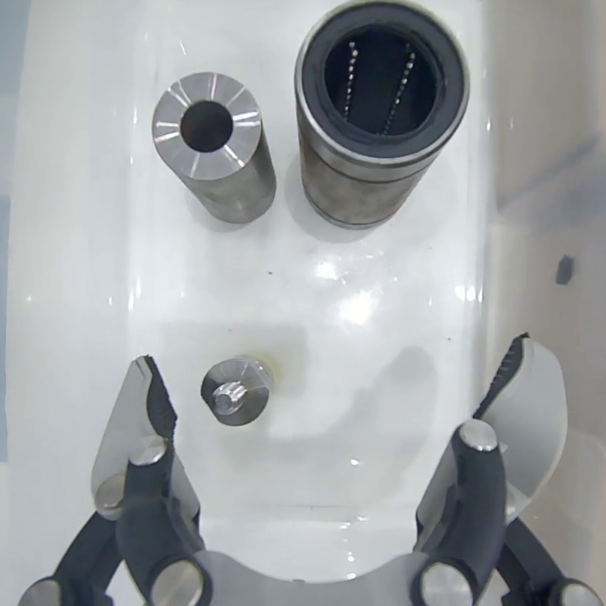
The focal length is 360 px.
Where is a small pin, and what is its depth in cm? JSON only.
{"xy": [233, 396], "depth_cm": 12.2}
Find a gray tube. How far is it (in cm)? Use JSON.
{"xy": [212, 148], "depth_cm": 12.8}
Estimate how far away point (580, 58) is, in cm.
11.1
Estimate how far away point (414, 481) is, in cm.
18.3
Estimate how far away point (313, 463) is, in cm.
18.1
